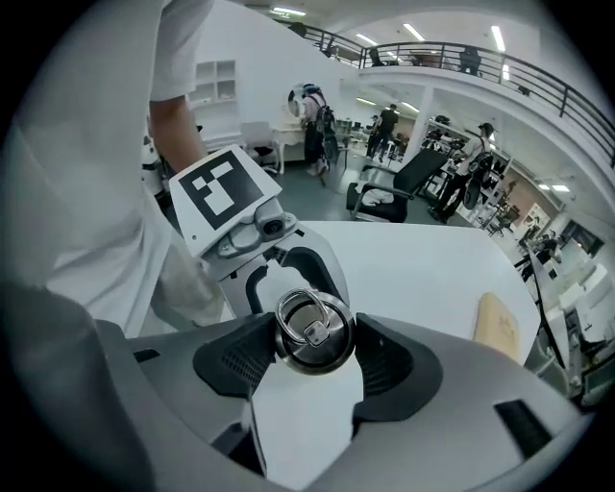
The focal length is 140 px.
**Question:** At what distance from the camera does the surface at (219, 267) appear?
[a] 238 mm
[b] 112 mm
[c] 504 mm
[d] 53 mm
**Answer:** [b]

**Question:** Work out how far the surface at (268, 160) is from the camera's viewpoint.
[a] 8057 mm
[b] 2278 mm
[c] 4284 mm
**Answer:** [b]

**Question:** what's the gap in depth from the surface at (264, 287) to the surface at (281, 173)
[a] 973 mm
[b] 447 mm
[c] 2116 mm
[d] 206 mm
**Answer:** [c]

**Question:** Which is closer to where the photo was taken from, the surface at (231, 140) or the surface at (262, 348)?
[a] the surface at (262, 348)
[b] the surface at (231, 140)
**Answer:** [a]

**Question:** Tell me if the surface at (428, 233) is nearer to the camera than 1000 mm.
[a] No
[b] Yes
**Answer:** [b]

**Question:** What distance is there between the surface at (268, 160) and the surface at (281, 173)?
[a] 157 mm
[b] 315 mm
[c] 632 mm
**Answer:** [b]

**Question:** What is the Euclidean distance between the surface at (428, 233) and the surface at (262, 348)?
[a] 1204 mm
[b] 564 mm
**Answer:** [b]

